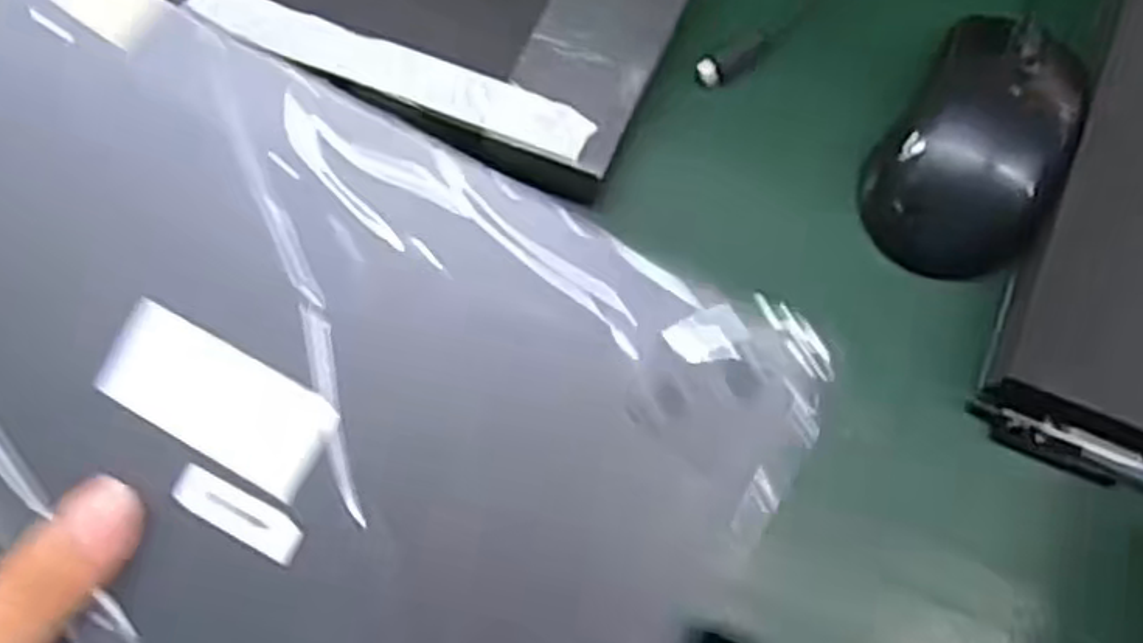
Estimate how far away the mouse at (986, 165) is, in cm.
38.8
